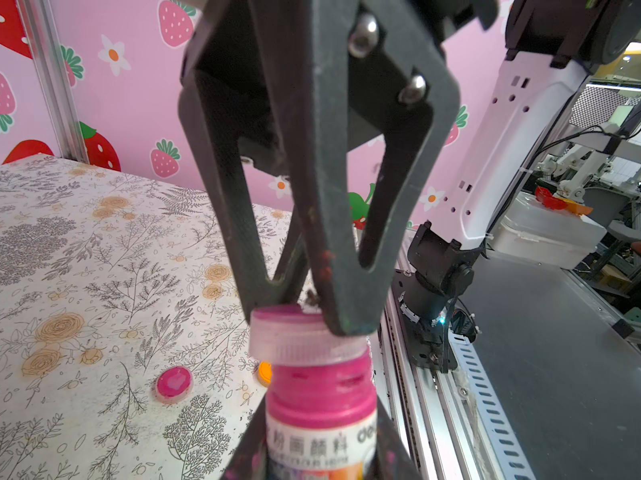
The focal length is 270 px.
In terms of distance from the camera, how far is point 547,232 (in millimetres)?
646

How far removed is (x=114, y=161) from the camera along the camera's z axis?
2.160 ft

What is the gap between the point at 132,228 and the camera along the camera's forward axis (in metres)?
0.46

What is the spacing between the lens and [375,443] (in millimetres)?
65

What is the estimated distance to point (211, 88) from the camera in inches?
3.25

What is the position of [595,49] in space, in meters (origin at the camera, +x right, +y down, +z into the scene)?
(0.238, -0.154, 0.226)

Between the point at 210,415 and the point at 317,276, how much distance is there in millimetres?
272

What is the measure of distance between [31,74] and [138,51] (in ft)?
0.67

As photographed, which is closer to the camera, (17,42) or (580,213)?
(17,42)

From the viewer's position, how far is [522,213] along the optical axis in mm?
637

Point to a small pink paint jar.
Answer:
[321,399]

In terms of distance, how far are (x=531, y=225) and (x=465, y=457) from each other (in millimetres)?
584

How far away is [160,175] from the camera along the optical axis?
2.181ft

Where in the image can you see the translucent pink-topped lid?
(302, 336)

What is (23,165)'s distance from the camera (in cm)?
54.3

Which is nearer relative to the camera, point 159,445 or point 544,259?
point 159,445

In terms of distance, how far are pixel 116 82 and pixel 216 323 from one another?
1.763 feet

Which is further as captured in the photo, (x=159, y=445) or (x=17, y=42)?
(x=17, y=42)

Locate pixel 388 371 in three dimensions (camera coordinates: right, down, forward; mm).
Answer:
(88, 160, 341)
